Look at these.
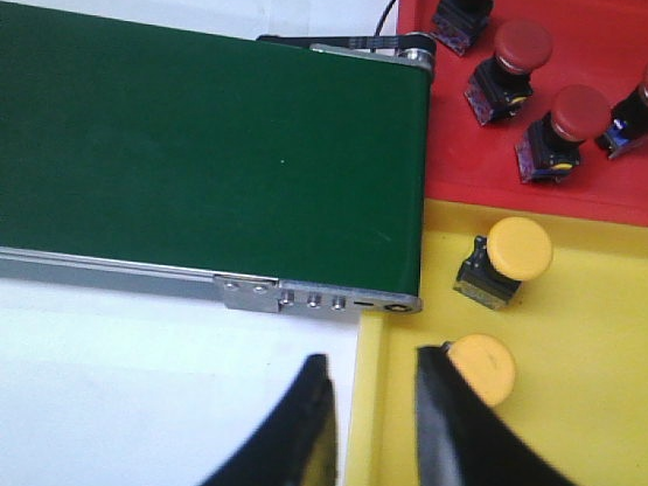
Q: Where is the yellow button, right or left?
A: Right
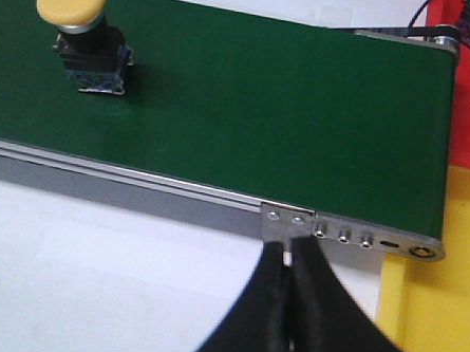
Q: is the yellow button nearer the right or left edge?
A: Left
